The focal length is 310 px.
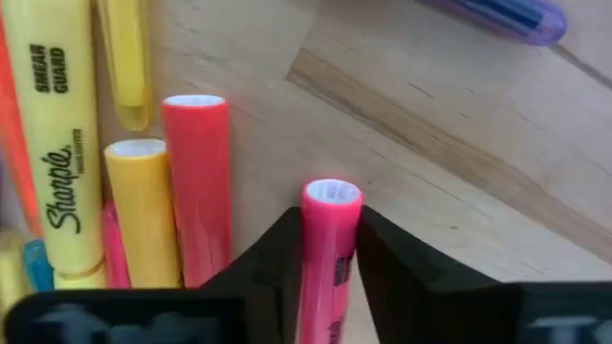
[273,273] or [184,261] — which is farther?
[184,261]

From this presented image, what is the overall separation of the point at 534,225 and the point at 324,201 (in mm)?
76

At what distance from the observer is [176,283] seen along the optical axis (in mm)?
107

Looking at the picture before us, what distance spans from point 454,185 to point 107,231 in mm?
116

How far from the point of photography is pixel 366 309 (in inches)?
4.95

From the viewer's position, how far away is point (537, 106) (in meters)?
0.09

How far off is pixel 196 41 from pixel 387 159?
6.7cm

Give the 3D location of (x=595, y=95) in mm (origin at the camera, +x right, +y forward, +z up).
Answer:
(83, 88, 22)

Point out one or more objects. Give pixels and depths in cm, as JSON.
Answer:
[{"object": "yellow marker", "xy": [142, 205], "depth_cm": 9.2}, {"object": "pink marker", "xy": [328, 250], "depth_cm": 9.3}, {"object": "red marker", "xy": [199, 182], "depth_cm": 9.0}]

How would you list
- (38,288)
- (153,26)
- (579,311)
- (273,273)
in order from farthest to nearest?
1. (38,288)
2. (153,26)
3. (273,273)
4. (579,311)

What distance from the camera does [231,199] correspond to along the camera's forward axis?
109 mm

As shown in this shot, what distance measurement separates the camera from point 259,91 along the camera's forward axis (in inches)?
3.68

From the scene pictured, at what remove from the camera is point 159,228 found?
0.10 meters

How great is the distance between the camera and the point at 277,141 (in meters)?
0.10

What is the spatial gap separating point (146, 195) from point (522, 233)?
0.409ft

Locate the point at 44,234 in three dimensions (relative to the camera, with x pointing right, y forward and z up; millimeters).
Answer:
(-83, 98, -21)

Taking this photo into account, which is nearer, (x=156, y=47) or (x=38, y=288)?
(x=156, y=47)

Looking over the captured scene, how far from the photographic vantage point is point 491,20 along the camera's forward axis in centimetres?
8.2
